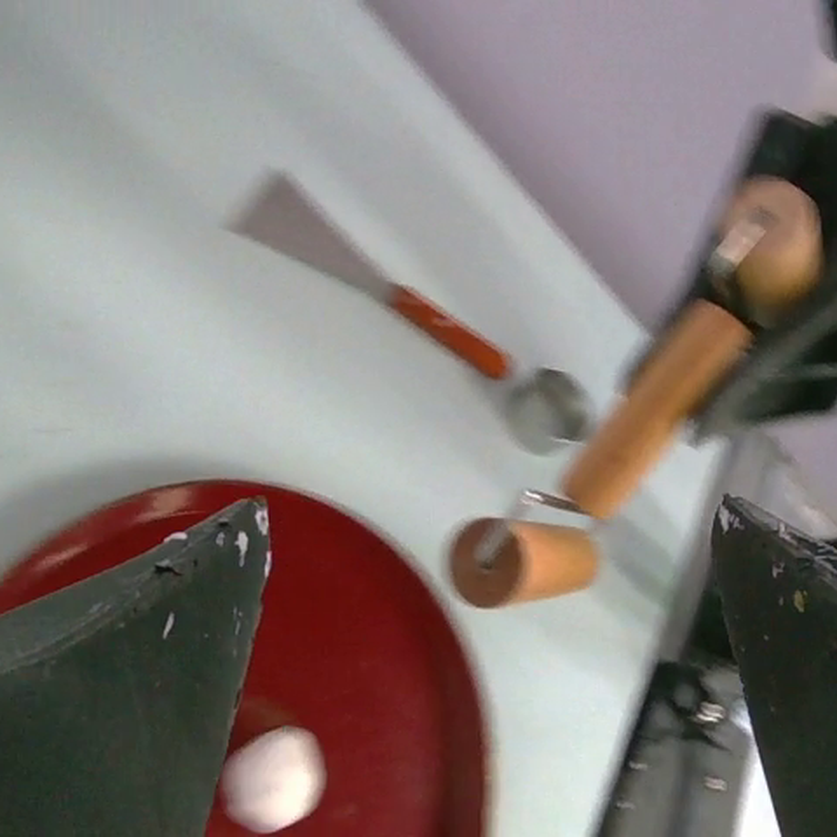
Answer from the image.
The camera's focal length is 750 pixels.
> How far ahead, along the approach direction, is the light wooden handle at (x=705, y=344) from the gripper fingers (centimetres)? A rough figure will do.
approximately 11 centimetres
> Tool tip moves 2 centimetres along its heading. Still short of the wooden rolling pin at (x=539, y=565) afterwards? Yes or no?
yes
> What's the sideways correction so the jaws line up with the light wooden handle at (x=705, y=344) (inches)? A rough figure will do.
3 inches to the right
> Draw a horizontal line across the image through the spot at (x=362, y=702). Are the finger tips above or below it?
above
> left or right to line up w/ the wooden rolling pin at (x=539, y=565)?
right
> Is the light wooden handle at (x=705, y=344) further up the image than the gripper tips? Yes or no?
yes
